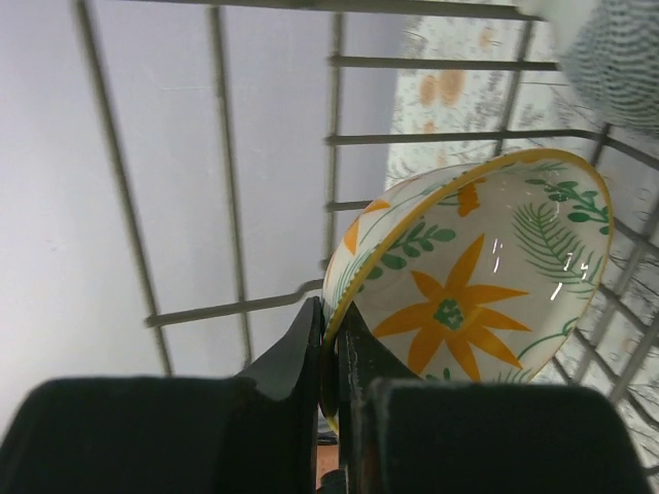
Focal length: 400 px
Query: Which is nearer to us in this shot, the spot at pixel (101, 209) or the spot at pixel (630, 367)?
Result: The spot at pixel (630, 367)
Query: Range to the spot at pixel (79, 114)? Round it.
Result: Around 43 cm
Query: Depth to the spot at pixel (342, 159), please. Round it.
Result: Around 54 cm
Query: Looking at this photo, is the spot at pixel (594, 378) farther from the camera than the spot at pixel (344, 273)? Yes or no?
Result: Yes
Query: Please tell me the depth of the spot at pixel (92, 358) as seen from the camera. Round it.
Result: Around 59 cm
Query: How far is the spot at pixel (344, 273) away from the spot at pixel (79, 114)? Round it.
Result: Around 45 cm
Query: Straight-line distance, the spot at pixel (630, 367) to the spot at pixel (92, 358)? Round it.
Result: Around 65 cm
